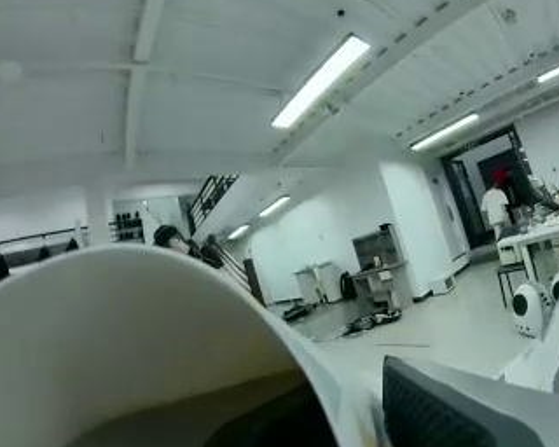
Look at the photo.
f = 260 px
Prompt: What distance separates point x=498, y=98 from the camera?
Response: ~3.12 m.

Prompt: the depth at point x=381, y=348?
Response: ~2.55 m.

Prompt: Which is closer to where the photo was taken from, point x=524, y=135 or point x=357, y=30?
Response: Point x=357, y=30.

